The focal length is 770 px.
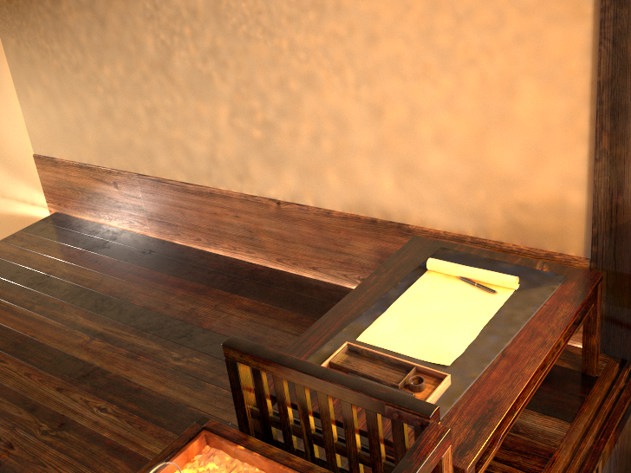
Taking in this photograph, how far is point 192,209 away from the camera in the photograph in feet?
10.9

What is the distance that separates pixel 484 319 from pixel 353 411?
567 millimetres

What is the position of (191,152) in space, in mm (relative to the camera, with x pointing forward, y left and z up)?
(3175, 519, 353)

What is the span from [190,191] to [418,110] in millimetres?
1208

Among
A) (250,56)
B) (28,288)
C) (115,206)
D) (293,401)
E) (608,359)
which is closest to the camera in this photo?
(293,401)

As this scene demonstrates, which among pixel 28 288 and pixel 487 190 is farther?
pixel 28 288

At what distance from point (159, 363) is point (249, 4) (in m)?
1.29

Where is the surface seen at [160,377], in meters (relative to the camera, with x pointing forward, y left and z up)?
(2.58, 0.52, -0.47)

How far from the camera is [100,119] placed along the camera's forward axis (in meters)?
3.44

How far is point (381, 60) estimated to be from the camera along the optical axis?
2.45m

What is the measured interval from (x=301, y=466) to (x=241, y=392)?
0.25 m

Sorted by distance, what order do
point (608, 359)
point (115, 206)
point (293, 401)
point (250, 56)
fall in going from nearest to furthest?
point (293, 401) → point (608, 359) → point (250, 56) → point (115, 206)

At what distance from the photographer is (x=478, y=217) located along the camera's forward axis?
250 centimetres

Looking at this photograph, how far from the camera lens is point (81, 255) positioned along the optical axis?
3.49 metres

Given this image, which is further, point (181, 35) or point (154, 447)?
point (181, 35)

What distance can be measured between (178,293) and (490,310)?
4.61 feet

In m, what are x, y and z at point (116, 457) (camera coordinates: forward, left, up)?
(2.25, 0.58, -0.65)

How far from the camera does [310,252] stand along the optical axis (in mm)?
3003

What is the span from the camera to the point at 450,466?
4.97ft

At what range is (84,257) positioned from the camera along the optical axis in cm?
346

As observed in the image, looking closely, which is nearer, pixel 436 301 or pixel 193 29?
pixel 436 301

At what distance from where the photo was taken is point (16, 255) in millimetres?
3568

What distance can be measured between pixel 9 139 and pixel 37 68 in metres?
0.68
